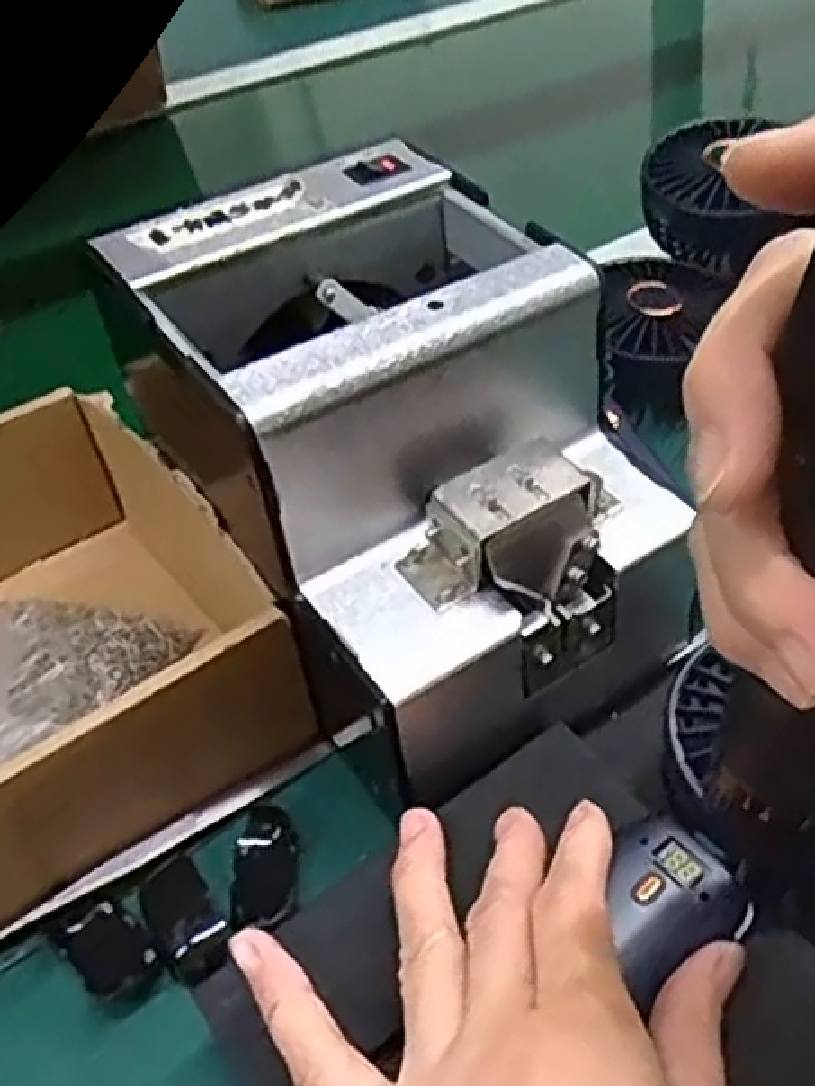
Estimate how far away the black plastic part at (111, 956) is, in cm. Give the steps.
Edges: (78, 907), (143, 996)
Physical size ≈ 3.4 cm
Size in pixels = √((143 - 78)² + (996 - 907)²) = 110 px
Focal length ≈ 1050 px
Distance = focal length × physical size / size in pixels = 1050 × 3.4 / 110 = 32.5 cm
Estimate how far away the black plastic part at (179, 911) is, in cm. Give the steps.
Edges: (155, 868), (213, 973)
Physical size ≈ 3.8 cm
Size in pixels = √((213 - 155)² + (973 - 868)²) = 120 px
Distance = focal length × physical size / size in pixels = 1050 × 3.8 / 120 = 33.2 cm
